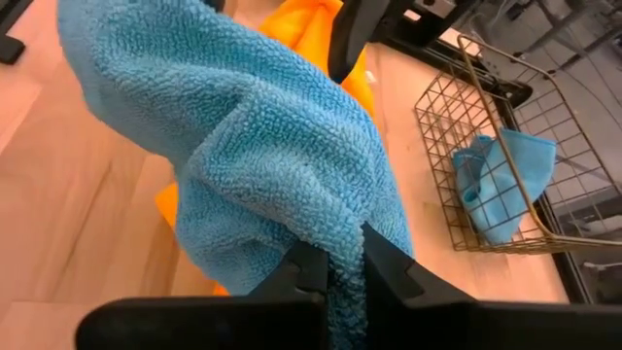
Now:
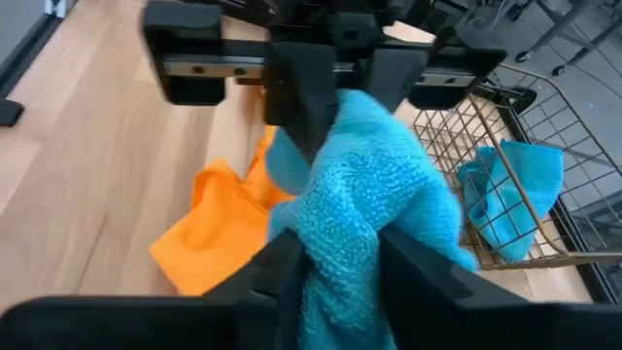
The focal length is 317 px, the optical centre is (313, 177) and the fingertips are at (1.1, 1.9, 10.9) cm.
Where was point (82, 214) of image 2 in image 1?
[85, 159]
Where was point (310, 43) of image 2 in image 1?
out of view
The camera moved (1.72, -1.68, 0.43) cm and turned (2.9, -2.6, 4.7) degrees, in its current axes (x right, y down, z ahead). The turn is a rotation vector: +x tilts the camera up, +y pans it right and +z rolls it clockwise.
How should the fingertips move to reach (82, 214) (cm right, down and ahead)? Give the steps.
Same point in image 1: (85, 159)
Lens distortion: small
With the camera's turn undone = (85, 159) rotated by (-2.9, 2.6, -4.7) degrees = (106, 193)
Disparity in x = 106 − 82 = 24 px
Pixels from centre = 106 − 313 = -207 px
Depth = (focal length × move right − pixels from centre × move ahead) / disparity = (317 × 1.72 − (-207) × 0.43) / 24 = (545.24 − (-89.01)) / 24 = 634.25 / 24 = 26.4 cm
Right of the camera ≈ -19.5 cm
Down from the camera ≈ 3.1 cm
Offset = (right, down, depth) − fingertips = (-19.5, 3.1, 26.4) − (1.1, 1.9, 10.9) = (-20.6, 1.2, 15.5) cm
If I closed now, would that point be between the fingertips? no
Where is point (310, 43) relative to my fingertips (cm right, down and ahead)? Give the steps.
Same point in image 1: out of view, so can't triangulate
Depth by eye ≈ 14.8 cm
Right of the camera = (x − centre x) × depth / focal length = (310 − 313) × 14.8 / 317 = -0.1 cm
Down from the camera = (y − centre y) × depth / focal length = (43 − 177) × 14.8 / 317 = -6.3 cm
Offset = (right, down, depth) − fingertips = (-0.1, -6.3, 14.8) − (1.1, 1.9, 10.9) = (-1.2, -8.2, 3.9) cm
If I closed now, would that point be between the fingertips? no
